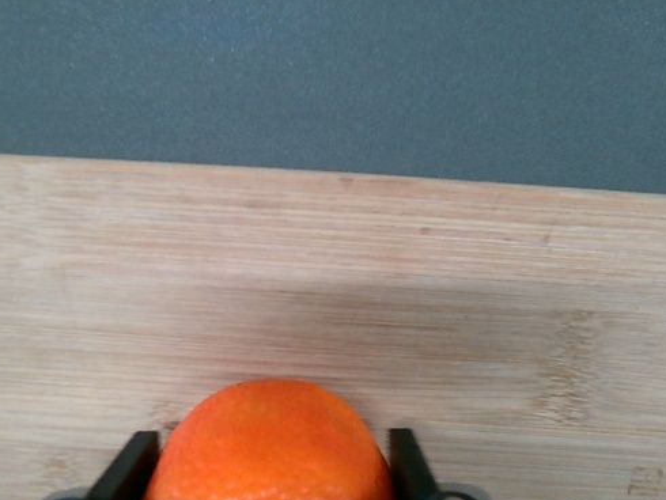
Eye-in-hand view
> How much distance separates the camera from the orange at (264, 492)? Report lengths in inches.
roughly 4.3 inches
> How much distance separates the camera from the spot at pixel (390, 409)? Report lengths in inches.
roughly 6.4 inches
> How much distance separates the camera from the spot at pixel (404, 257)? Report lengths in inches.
roughly 6.1 inches
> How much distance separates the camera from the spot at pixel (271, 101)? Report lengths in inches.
roughly 6.3 inches
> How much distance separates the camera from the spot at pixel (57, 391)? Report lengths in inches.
roughly 6.3 inches
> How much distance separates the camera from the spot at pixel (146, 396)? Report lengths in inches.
roughly 6.3 inches
